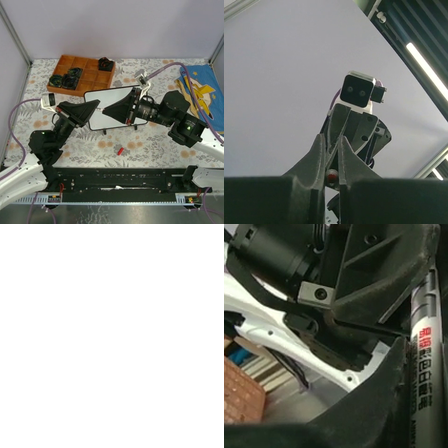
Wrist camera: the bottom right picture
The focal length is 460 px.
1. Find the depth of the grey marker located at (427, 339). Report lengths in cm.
The distance from the camera to the grey marker located at (427, 339) is 13.0 centimetres.
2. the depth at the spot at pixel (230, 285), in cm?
The camera is separated from the spot at pixel (230, 285) by 47.0 centimetres.
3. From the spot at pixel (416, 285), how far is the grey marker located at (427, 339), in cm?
The spot at pixel (416, 285) and the grey marker located at (427, 339) are 3.4 centimetres apart.
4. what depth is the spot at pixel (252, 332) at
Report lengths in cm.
Measured from the camera, the spot at pixel (252, 332) is 55.9 centimetres away.
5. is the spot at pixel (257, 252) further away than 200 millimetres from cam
yes
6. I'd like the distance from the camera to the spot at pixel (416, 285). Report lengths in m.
The spot at pixel (416, 285) sits 0.158 metres from the camera.
